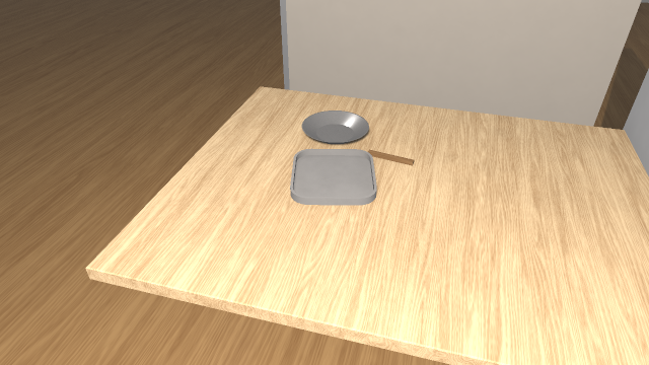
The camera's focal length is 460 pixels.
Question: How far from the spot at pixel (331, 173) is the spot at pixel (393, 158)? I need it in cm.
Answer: 15cm

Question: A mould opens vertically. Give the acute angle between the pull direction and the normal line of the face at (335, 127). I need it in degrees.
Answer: 3 degrees

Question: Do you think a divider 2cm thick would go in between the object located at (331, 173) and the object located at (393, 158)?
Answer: no

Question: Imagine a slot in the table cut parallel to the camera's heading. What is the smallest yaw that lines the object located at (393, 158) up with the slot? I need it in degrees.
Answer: 66 degrees

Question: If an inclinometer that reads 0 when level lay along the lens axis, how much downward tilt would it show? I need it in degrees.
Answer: 35 degrees

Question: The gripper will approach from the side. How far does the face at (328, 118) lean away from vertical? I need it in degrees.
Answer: 58 degrees

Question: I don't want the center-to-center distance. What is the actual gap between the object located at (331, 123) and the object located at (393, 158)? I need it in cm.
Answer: 4cm

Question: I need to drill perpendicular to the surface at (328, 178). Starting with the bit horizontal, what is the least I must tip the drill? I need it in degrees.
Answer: 90 degrees

